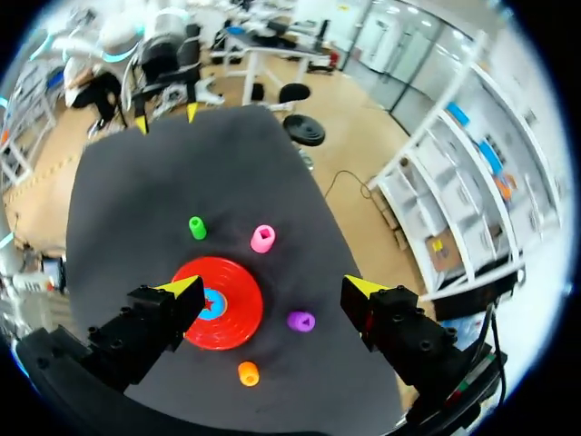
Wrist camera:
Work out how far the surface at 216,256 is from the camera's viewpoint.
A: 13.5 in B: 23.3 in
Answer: A
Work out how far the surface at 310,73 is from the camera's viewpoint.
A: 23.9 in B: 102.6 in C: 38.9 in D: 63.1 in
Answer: B
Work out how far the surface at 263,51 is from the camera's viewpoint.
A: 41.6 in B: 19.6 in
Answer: A
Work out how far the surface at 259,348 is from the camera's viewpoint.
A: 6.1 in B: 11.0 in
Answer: B
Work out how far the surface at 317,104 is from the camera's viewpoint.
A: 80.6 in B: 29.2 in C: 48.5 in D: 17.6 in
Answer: A
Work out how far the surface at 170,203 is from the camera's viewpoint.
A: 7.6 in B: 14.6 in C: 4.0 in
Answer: B
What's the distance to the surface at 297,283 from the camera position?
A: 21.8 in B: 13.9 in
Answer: B
